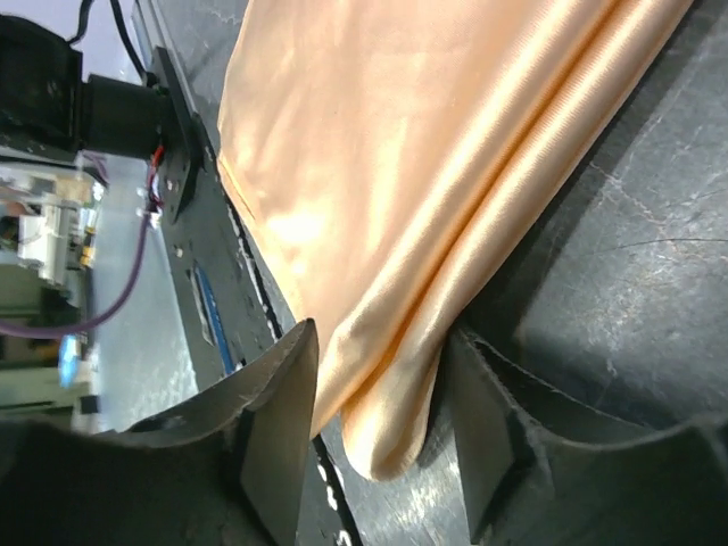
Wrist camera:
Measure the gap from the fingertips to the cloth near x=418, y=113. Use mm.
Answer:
78 millimetres
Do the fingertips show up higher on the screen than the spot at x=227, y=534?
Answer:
yes
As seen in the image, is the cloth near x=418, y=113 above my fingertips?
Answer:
yes
